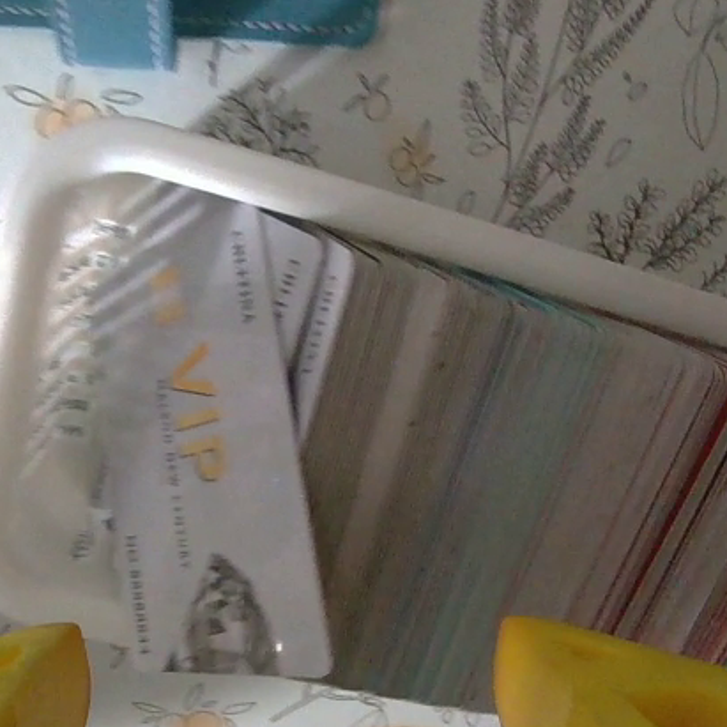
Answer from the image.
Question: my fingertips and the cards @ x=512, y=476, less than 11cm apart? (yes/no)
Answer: yes

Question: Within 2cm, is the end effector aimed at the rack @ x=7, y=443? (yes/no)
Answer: no

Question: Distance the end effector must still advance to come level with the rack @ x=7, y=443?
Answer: 1.9in

